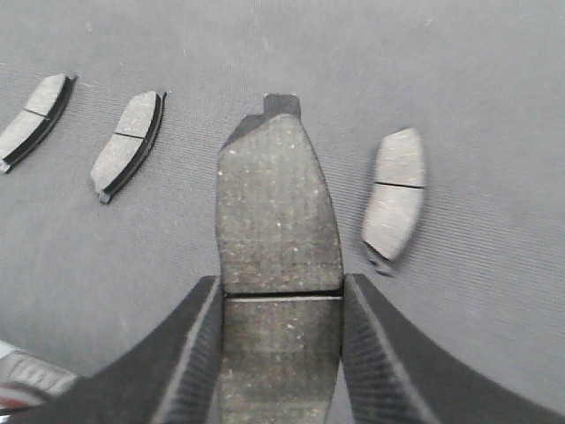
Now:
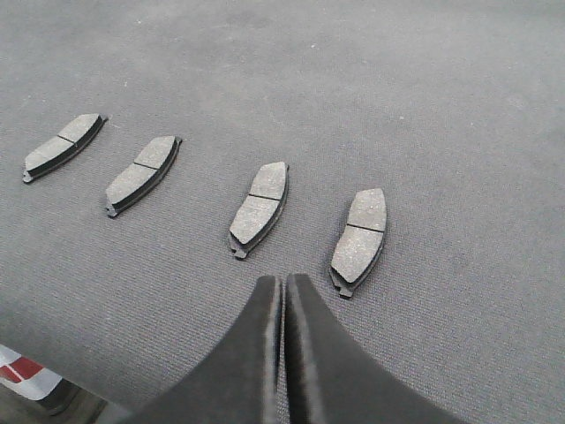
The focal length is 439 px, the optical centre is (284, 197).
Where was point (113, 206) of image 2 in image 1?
[103, 191]
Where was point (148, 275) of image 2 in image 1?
[157, 269]
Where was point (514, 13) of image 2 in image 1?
out of view
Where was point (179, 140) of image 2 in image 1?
[162, 93]
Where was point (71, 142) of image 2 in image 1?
[41, 116]
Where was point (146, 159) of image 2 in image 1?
[129, 126]
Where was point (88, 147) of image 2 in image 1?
[62, 116]
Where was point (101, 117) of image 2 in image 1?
[68, 78]
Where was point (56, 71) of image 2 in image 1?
[10, 23]
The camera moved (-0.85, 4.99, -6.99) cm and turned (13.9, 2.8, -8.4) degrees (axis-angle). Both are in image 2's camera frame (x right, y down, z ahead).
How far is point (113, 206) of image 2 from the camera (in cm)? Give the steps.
Same point in image 1: (103, 191)
Lens distortion: small
With the camera's turn undone = (103, 191) rotated by (-13.9, -2.8, 8.4) degrees = (69, 270)
Disparity in y = 270 - 206 = 64 px
Pixels from centre = 270 - 197 = 73 px
Depth = (focal length * move down - pixels from centre * move ahead) / disparity = (439 * 4.99 - 73 * (-6.99)) / 64 = (2190.61 - (-510.27)) / 64 = 2700.88 / 64 = 42.2 cm
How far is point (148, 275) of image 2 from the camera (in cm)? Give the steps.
Same point in image 1: (157, 269)
Lens distortion: small
With the camera's turn undone = (157, 269) rotated by (-13.9, -2.8, 8.4) degrees = (105, 364)
Disparity in y = 364 - 275 = 89 px
Pixels from centre = 364 - 197 = 167 px
Depth = (focal length * move down - pixels from centre * move ahead) / disparity = (439 * 4.99 - 167 * (-6.99)) / 89 = (2190.61 - (-1167.33)) / 89 = 3357.94 / 89 = 37.7 cm
